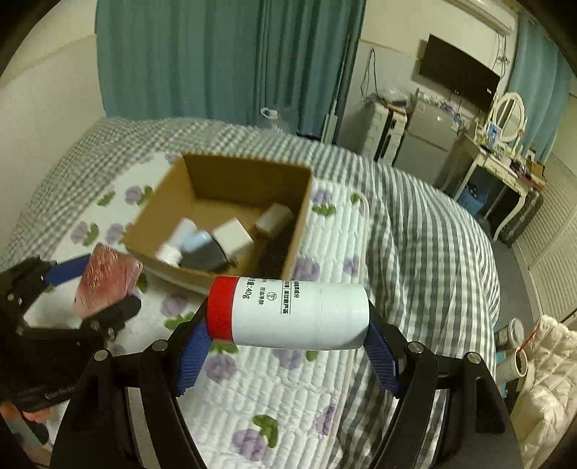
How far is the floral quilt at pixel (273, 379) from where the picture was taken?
Approx. 0.246 metres.
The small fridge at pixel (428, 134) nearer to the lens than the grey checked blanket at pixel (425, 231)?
No.
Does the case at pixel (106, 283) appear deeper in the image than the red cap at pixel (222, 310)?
Yes.
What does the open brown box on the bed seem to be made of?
Cardboard
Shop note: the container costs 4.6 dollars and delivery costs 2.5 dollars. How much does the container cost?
The container costs 4.6 dollars.
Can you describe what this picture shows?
A black and blue gripper holds a white cylindrical container with a red end above a bed with floral bedding and an open box of small items, while another gripper holds a pinkish item at the left.
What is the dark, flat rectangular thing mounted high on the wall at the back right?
It is a wall-mounted television.
